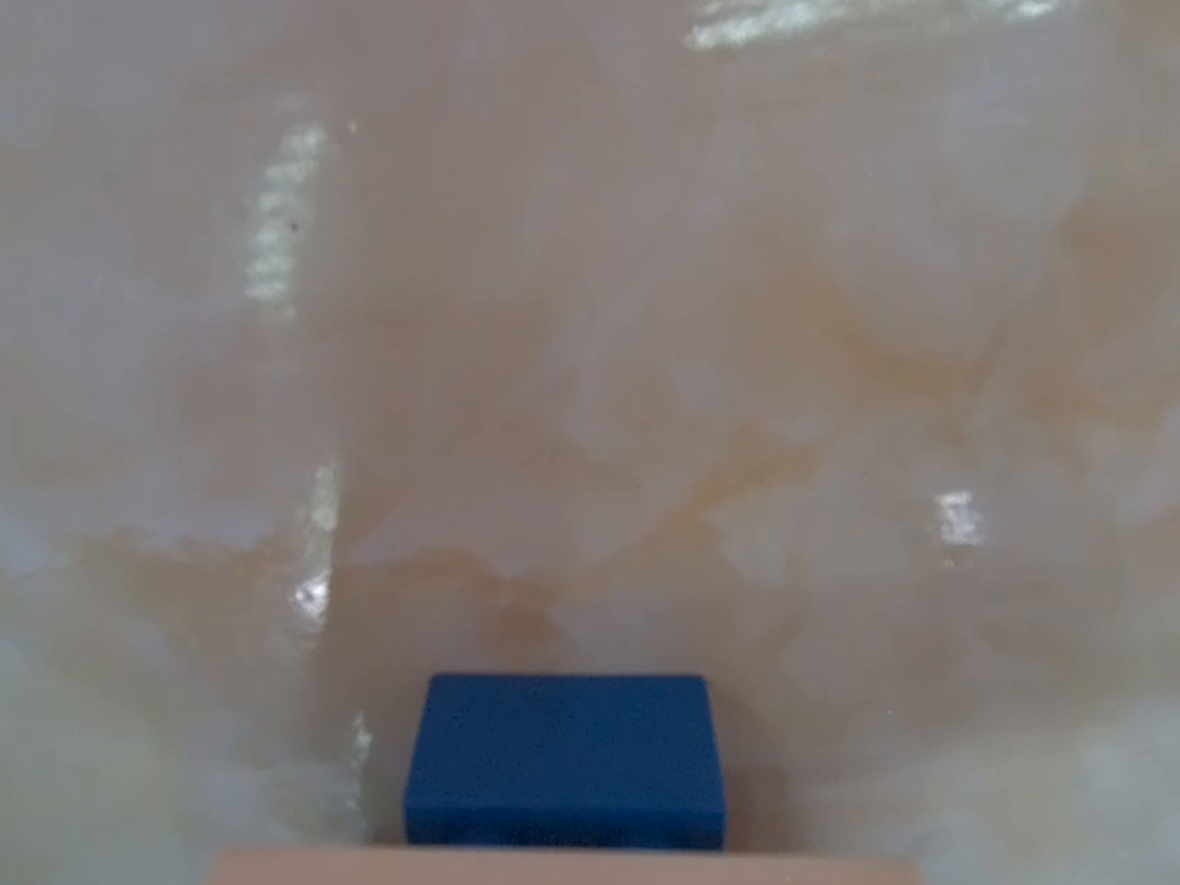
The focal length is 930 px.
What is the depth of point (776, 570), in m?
0.102
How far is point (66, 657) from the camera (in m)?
0.109
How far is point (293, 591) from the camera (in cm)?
10.5
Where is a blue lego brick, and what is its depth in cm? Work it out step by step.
Position in the image: (547, 757)
Edges: (413, 760), (719, 763)
Apparent span = sqrt((719 - 413)^2 + (763 - 760)^2) = 306 px
Real span: about 3.1 cm
Depth = focal length * real span / apparent span = 930 * 3.1 / 306 = 9.4 cm
